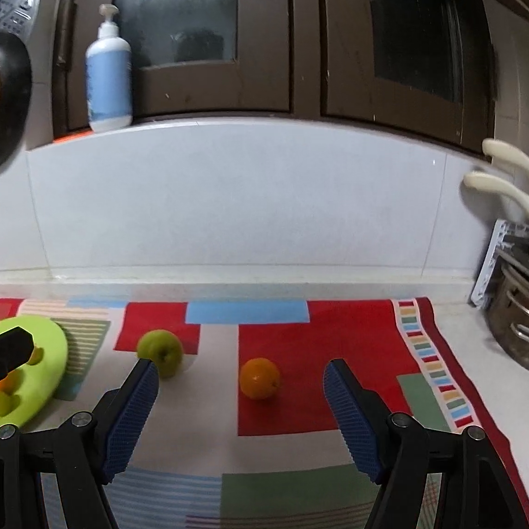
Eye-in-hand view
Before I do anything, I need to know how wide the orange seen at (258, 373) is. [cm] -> 3.8 cm
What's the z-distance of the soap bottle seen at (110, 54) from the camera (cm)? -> 23.7 cm
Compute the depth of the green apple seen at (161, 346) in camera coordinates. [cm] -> 27.0 cm
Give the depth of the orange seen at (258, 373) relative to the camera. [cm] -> 25.2 cm
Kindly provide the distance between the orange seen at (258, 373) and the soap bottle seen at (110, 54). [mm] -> 405 mm
